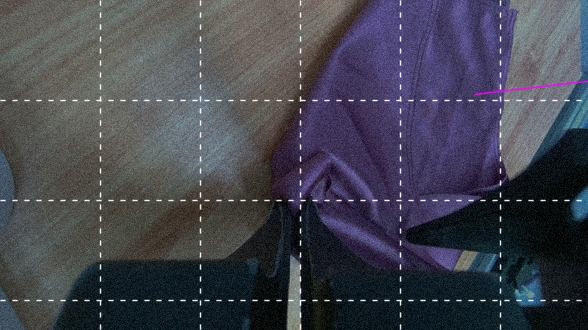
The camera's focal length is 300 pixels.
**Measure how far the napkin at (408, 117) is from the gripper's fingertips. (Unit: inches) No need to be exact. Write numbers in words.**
Four inches.

